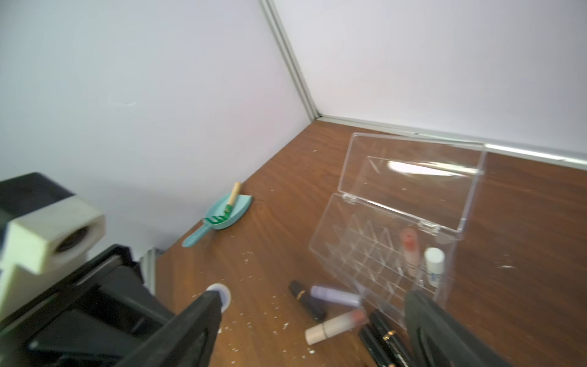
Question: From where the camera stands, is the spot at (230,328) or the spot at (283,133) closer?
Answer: the spot at (230,328)

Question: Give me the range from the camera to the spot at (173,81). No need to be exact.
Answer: 0.57 m

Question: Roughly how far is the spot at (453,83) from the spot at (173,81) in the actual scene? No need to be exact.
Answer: 0.68 m

